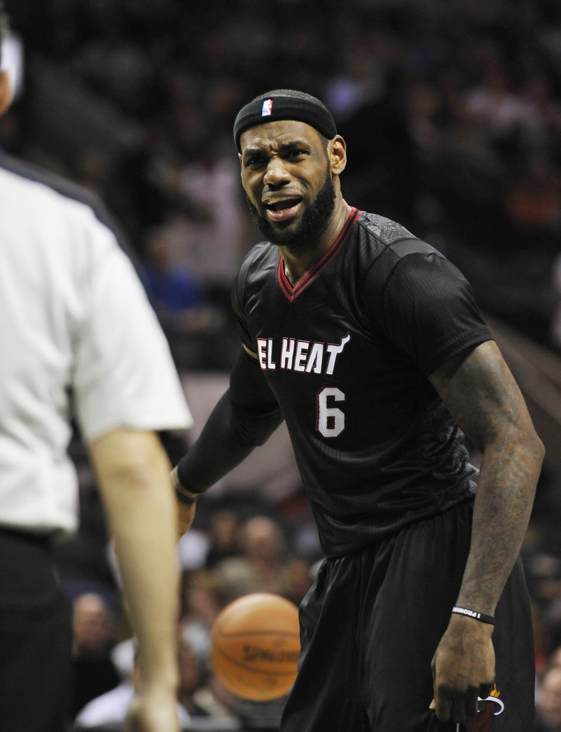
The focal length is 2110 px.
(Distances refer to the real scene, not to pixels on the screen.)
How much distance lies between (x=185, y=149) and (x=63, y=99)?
68.6 inches

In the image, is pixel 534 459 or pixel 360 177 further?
pixel 360 177

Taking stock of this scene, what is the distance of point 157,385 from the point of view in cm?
350

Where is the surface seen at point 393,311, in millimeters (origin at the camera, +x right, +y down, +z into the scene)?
(297, -144, 5562)

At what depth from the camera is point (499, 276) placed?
20766mm

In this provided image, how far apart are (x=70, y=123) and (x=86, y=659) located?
9843 mm

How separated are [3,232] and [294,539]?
13444 mm

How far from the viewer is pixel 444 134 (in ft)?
75.6

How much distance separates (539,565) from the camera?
16.1 m

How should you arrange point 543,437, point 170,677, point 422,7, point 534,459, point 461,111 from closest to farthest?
1. point 170,677
2. point 534,459
3. point 543,437
4. point 461,111
5. point 422,7

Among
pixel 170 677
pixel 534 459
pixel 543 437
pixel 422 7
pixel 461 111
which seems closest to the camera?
pixel 170 677

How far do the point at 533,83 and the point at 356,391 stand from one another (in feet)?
64.5

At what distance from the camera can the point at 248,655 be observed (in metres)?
8.48

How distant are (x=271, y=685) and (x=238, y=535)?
25.6 ft

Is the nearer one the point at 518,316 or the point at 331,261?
the point at 331,261

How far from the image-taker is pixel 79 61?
23.9m

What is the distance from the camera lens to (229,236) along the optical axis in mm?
20391

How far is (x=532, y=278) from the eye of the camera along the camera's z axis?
69.1 feet

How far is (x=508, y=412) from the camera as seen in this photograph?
5.37 metres

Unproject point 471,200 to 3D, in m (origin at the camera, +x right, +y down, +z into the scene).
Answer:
(1.92, -1.66, 21.20)

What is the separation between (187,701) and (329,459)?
7.36 metres

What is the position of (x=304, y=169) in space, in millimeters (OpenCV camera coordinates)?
(71, -578, 6211)

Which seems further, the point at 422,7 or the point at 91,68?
the point at 422,7
